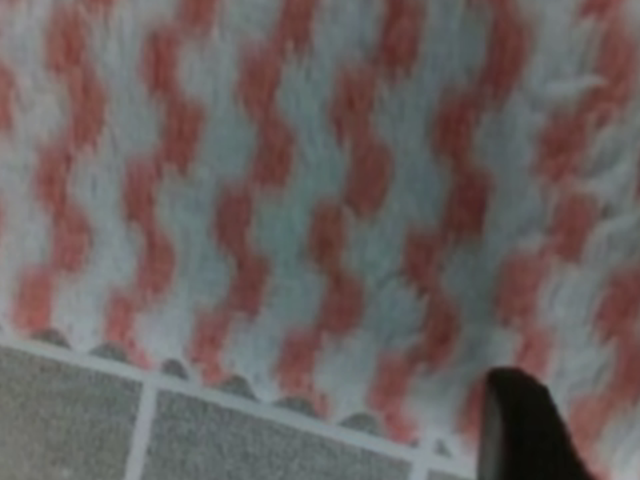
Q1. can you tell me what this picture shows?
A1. a blurry close-up of a fuzzy cloth with wavy stripes lying on a tiled surface, with a dark object poking in at the bottom right.

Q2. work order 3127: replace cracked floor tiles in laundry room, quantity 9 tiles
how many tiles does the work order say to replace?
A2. the work order says to replace 9 tiles.

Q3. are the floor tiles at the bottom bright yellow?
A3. no, they're grey

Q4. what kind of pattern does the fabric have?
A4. wavy red and whitish stripes

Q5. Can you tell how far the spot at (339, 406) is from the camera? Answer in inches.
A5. 5.4

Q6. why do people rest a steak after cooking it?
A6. resting helps the meat hold on to its juices when you cut it.

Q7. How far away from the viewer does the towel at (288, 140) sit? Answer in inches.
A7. 5.1

